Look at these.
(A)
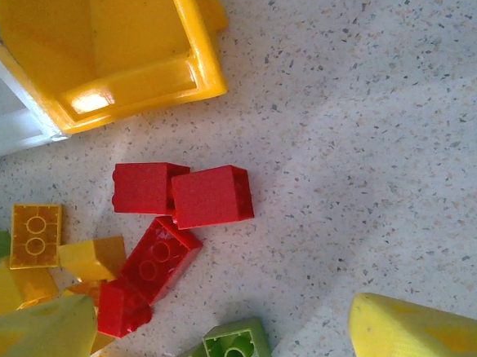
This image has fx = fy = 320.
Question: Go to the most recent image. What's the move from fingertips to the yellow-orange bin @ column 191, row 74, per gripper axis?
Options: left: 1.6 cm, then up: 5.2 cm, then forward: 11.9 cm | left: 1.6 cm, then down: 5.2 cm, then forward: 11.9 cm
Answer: left: 1.6 cm, then up: 5.2 cm, then forward: 11.9 cm

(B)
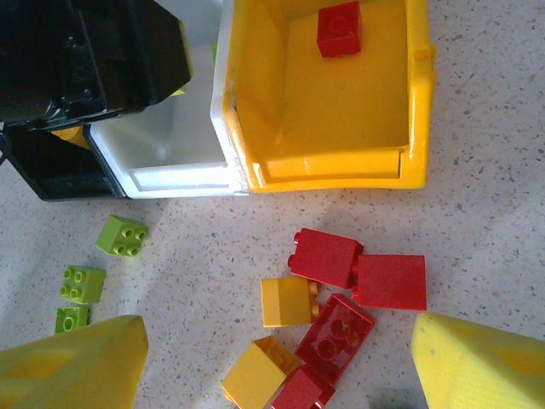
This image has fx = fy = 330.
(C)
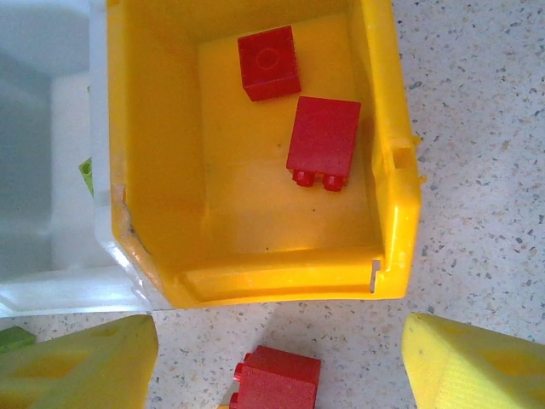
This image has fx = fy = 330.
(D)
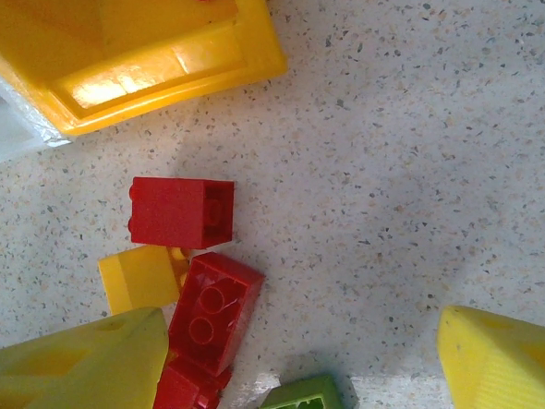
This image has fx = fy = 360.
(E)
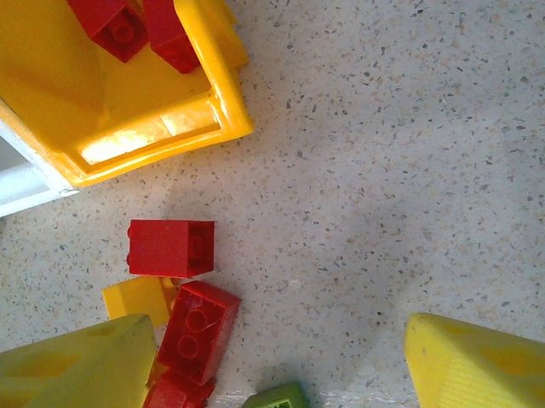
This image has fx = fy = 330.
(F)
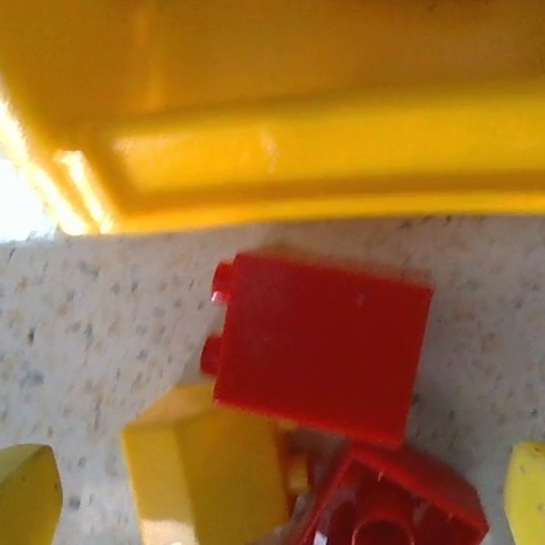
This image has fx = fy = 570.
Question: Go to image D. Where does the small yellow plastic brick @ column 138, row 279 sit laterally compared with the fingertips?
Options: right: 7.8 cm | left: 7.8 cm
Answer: left: 7.8 cm

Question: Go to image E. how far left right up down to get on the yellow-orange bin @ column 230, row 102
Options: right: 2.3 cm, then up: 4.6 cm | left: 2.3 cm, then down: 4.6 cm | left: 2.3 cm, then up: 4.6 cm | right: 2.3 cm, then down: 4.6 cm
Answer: left: 2.3 cm, then up: 4.6 cm

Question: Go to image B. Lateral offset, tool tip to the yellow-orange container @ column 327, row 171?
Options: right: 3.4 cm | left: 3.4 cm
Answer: right: 3.4 cm

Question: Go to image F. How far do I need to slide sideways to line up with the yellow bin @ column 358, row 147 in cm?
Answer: Right: 1.3 cm

